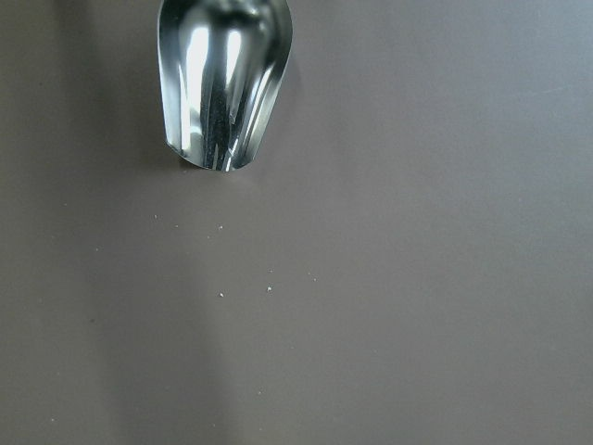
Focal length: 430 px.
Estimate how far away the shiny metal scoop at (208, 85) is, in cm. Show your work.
Actual size ≈ 8.7 cm
Edge pixels: (161, 85), (279, 85)
Size in pixels = 279 - 161 = 118 px
Depth = focal length * actual size / size in pixels = 430 * 8.7 / 118 = 31.7 cm
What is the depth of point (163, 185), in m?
0.347
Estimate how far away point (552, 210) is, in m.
0.359
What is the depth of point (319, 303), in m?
0.356
